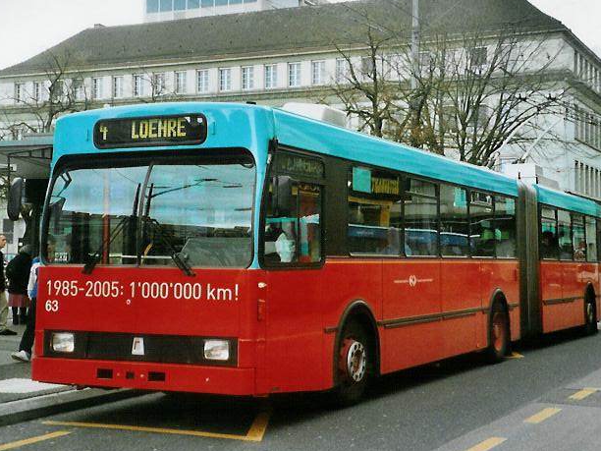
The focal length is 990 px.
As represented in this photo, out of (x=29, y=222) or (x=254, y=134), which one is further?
(x=29, y=222)

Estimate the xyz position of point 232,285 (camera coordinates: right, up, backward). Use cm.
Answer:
(-59, -52, -856)

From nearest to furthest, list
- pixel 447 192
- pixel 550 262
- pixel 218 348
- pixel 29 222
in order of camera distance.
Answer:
pixel 218 348 < pixel 447 192 < pixel 550 262 < pixel 29 222

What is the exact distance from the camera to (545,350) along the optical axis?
695 inches

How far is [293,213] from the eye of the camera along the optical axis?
30.1ft

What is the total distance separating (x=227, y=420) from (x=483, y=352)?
6.72 m

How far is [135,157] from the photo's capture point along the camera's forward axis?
918 centimetres

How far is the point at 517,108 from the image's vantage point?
40.8 m

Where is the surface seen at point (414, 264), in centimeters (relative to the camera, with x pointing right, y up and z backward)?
(139, -48, -1199)

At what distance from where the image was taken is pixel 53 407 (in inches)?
387

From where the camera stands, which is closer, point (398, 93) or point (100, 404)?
point (100, 404)

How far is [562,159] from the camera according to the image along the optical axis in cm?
6989

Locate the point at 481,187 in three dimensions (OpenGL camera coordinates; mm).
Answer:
(2728, 577, -14892)

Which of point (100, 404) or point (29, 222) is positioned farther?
point (29, 222)

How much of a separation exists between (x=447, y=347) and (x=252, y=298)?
523cm

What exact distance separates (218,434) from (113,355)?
1.20 metres

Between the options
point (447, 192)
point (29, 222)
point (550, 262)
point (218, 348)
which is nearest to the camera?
point (218, 348)

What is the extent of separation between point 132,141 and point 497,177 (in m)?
8.22

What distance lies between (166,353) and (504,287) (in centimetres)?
822

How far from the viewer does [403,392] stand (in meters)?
11.7

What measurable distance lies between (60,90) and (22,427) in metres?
48.5

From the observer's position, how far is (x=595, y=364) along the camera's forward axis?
1507cm

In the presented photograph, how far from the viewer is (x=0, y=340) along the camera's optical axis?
16908 millimetres
